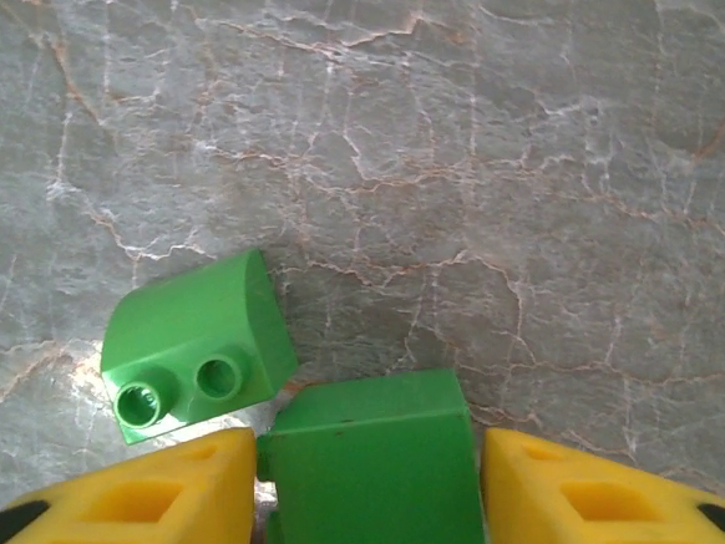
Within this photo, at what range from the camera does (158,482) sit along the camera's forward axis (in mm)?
71

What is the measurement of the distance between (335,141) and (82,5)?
72mm

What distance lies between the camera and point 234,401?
93mm

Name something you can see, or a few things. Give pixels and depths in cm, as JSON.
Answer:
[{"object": "blocky green lego", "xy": [371, 473], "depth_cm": 8.9}]

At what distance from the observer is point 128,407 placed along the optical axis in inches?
3.66

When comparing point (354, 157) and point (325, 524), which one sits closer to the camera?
point (325, 524)

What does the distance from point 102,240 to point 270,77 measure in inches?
2.33

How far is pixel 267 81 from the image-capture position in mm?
121

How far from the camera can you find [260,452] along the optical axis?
0.093m

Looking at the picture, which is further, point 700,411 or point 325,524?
point 700,411

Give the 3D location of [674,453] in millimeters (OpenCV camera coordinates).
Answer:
(78, 46, 120)

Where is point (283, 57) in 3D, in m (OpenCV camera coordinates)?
(-0.020, -0.053, 0.120)

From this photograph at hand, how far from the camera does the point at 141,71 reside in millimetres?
122

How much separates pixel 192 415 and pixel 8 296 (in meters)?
0.070

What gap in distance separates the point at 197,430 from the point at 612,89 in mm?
134

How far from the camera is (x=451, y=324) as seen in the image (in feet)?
0.397

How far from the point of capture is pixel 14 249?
125mm
